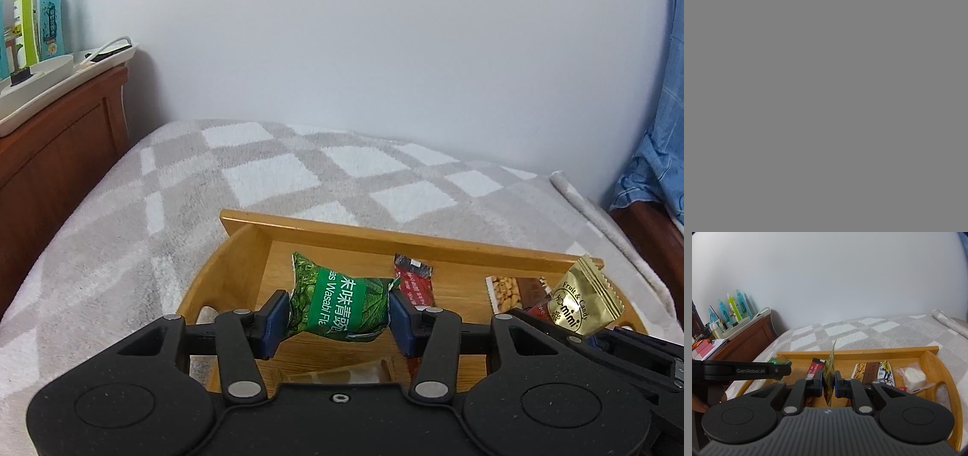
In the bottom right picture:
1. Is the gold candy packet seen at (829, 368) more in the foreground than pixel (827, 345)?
yes
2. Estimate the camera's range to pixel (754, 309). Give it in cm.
70.0cm
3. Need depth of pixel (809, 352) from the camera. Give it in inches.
11.5in
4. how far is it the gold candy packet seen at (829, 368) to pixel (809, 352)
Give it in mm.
185mm
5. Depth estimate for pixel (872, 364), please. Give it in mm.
203mm
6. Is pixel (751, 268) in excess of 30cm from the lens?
yes
